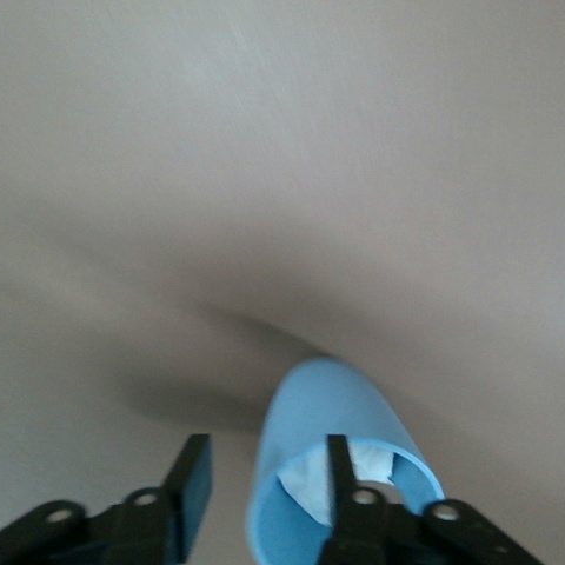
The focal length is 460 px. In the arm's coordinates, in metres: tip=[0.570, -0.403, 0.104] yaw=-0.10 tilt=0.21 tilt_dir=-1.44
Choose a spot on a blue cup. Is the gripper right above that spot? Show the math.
Blue cup: pixel (324, 399)
Where the gripper would land: (268, 339)
Offset right in the image ≈ 0.027 m
Offset up in the image ≈ -0.004 m
Image right, in the arm's axes = (cos(yaw), sin(yaw)) = (cos(-0.10), sin(-0.10)) = (0.995, -0.100)
Image up, in the arm's axes = (-sin(yaw), cos(yaw)) = (0.100, 0.995)
Move = offset right × image right + offset up × image up = 0.027 × (0.995, -0.100) + (-0.004) × (0.100, 0.995) = (0.026, -0.007) m
Goal = tip + move = (0.570, -0.403) + (0.026, -0.007) = (0.596, -0.410) m
Length of the move = √(0.026² + (-0.007)²) = 0.027 m
Lined up (within 0.02 m)? 0.027 ≥ 0.02, so no
